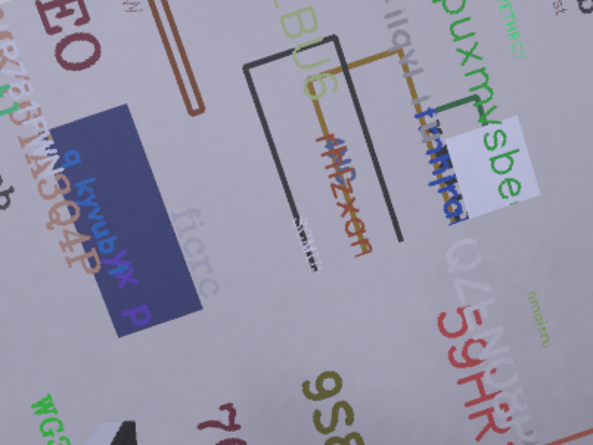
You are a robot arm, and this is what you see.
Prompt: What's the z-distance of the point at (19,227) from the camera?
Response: 17.9 centimeters

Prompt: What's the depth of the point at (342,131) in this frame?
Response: 17.6 centimeters

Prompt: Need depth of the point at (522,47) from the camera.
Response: 17.4 centimeters

